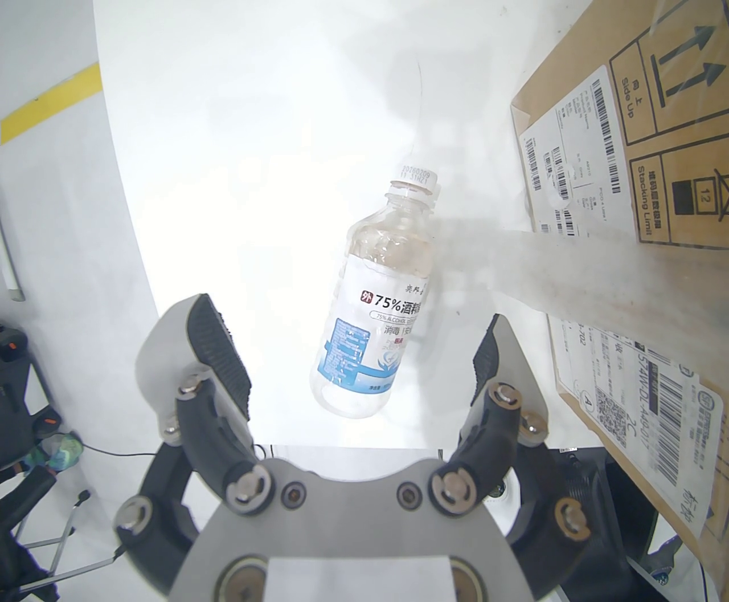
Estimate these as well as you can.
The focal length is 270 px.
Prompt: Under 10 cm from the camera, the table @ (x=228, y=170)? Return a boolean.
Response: False

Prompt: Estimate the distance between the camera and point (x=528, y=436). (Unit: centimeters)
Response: 8.2 cm.

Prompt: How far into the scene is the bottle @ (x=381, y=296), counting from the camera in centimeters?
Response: 17.1 cm.

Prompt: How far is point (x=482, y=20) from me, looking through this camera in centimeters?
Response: 17.2 cm.

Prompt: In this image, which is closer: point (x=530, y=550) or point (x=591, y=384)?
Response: Point (x=530, y=550).

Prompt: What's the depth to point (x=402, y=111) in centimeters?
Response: 19.6 cm.

